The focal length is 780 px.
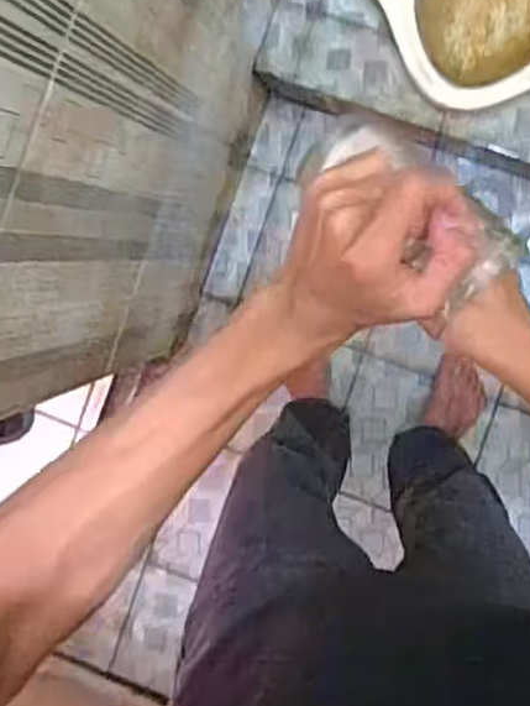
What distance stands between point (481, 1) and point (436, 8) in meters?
0.076

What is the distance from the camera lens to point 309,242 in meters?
0.385

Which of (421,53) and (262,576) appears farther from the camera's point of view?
(421,53)

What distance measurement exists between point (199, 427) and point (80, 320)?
1.932ft

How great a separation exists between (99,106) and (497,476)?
3.205 feet

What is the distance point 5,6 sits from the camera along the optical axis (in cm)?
56.2

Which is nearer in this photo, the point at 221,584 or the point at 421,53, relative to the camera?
the point at 221,584

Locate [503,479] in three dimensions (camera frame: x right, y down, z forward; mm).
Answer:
(423, 218, 1408)

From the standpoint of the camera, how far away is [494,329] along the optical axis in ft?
1.347

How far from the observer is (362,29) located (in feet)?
3.851

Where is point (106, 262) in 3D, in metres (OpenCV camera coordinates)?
(-0.193, -0.114, 0.973)

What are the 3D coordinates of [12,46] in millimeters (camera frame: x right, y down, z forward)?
(-194, -236, 590)

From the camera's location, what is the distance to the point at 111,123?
79.9cm

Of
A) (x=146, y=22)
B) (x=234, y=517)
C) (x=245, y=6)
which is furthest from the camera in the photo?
(x=245, y=6)

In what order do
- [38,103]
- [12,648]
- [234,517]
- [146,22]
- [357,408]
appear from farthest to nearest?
[357,408] → [234,517] → [146,22] → [38,103] → [12,648]

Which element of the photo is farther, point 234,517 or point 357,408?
point 357,408

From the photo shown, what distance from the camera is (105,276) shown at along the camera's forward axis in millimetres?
990

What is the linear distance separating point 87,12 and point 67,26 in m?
0.031

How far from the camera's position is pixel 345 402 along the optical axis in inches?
56.52

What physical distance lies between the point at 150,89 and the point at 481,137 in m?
0.552

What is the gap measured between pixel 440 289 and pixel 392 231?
0.045m

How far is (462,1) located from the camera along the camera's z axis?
1156mm

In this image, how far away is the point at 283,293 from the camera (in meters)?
0.412
